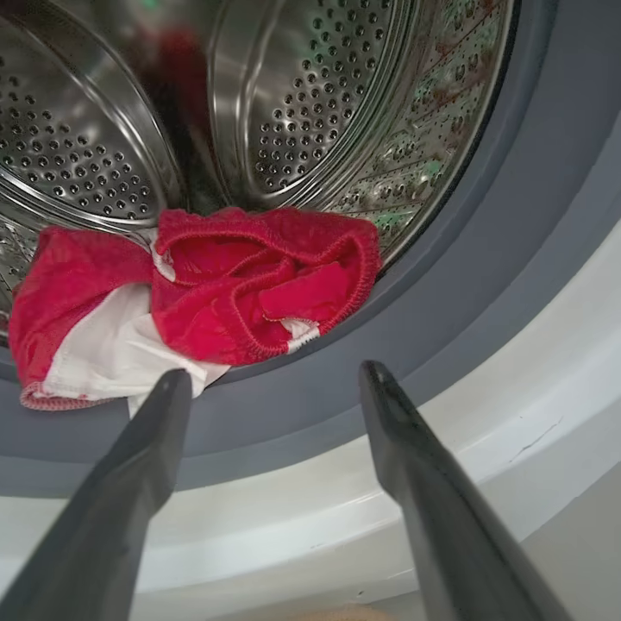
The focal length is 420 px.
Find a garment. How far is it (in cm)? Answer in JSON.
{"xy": [247, 281], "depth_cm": 22.8}
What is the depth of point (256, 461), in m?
0.20
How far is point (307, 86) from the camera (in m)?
0.38
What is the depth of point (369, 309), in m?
0.22
